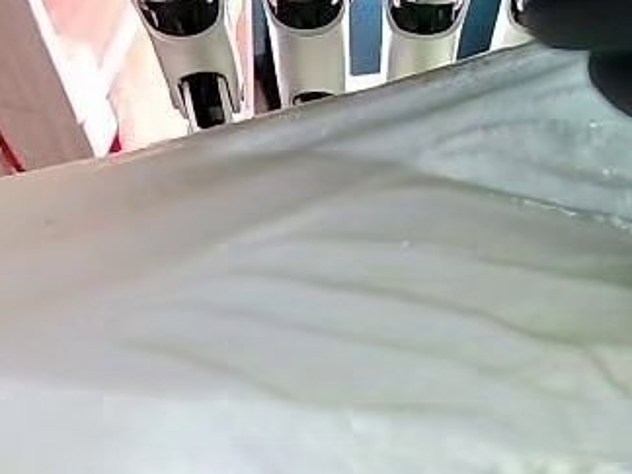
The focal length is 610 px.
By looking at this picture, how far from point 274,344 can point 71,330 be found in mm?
29

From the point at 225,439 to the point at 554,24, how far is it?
0.069 meters

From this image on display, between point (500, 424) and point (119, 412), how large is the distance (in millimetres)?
56

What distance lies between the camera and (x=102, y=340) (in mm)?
90

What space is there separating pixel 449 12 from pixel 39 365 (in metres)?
0.110

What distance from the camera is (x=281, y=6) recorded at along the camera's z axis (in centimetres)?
14.0

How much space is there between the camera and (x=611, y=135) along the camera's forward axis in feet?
0.320

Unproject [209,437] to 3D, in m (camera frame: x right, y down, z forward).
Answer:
(-0.015, 0.029, 0.088)

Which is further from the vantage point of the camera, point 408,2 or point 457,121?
point 408,2

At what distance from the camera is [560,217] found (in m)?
0.094

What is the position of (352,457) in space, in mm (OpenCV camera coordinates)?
(5, 33, 89)

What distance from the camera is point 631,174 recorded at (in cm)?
9.6

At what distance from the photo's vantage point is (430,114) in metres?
0.096

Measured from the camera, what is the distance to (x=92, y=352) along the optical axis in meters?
0.089

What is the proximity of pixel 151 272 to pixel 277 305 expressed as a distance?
1.9 cm

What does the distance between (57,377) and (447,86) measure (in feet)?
0.236

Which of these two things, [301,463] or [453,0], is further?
[453,0]

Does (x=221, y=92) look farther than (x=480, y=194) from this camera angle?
Yes

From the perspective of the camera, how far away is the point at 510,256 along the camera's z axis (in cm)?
9.3

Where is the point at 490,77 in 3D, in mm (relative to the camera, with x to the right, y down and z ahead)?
(28, -25, 97)

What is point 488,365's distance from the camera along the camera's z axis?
0.296ft
